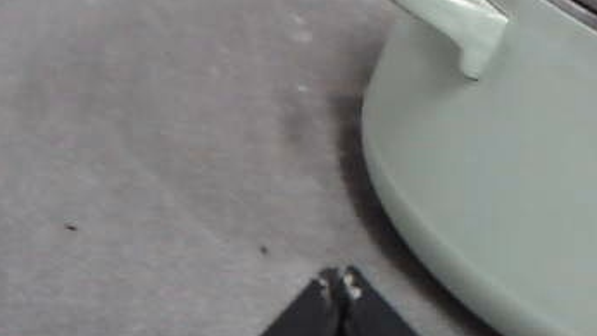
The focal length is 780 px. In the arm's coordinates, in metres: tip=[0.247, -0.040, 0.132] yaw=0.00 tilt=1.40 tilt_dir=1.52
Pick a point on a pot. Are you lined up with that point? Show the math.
Pot: pixel (585, 221)
Where the gripper would land, going straight down: below the picture
Gap right in the picture ≈ 0.094 m
Gap up in the picture ≈ 0.104 m
Picture right, in the arm's axes = (cos(yaw), sin(yaw)) = (cos(0.00), sin(0.00)) = (1.000, 0.000)
Picture up, in the arm's axes = (-sin(yaw), cos(yaw)) = (0.000, 1.000)
Move = gap right · picture right + gap up · picture up = 0.094 · (1.000, 0.000) + 0.104 · (0.000, 1.000) = (0.094, 0.104) m
Target = tip + move = (0.247, -0.040) + (0.094, 0.104) = (0.341, 0.064) m
Length of the move = √(0.094² + 0.104²) = 0.140 m
Lined up (within 0.02 m)? 0.140 ≥ 0.02, so no
